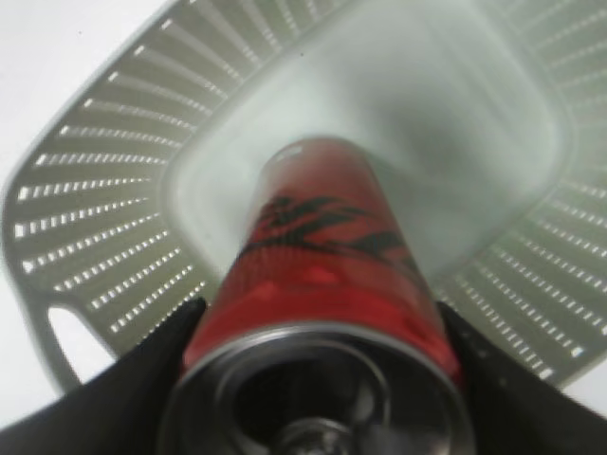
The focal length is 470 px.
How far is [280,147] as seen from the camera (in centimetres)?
21.9

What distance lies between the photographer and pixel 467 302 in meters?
0.201

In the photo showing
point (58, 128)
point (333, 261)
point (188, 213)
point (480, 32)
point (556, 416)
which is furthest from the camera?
point (188, 213)

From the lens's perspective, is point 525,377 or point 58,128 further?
point 58,128

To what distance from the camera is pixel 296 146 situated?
208 mm

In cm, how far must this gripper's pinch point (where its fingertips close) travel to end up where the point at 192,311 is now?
3.2

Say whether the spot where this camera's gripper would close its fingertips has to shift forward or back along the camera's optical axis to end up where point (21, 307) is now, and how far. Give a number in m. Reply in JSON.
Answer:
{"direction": "forward", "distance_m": 0.023}

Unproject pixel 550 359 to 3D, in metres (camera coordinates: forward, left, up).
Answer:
(0.145, -0.076, -0.045)

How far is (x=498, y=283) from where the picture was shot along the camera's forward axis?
195mm

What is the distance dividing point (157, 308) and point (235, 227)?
2.11 inches

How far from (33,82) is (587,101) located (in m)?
0.249

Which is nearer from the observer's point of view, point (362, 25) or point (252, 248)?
point (252, 248)

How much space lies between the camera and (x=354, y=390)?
8.2 cm

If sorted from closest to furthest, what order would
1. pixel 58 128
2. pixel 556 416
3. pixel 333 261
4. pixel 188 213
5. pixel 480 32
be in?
pixel 556 416 < pixel 333 261 < pixel 58 128 < pixel 480 32 < pixel 188 213

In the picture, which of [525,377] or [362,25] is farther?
[362,25]

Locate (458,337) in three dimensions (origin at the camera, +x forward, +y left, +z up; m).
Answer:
(0.097, -0.032, -0.026)

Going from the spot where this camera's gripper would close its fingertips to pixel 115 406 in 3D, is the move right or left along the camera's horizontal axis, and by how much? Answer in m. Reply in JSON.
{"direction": "left", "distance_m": 0.032}

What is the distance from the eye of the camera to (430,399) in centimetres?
8.3

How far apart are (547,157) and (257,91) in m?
0.135

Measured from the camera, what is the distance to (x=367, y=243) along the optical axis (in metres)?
0.105

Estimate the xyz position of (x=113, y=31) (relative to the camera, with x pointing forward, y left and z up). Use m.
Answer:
(0.220, 0.089, 0.084)

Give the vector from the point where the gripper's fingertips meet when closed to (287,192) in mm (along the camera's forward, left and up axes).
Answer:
(12, 7, 37)

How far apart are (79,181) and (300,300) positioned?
121mm

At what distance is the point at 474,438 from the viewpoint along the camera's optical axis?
0.084 m

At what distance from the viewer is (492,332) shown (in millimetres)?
174

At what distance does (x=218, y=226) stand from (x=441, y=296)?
11.0 centimetres

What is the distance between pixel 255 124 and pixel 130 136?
0.059 meters
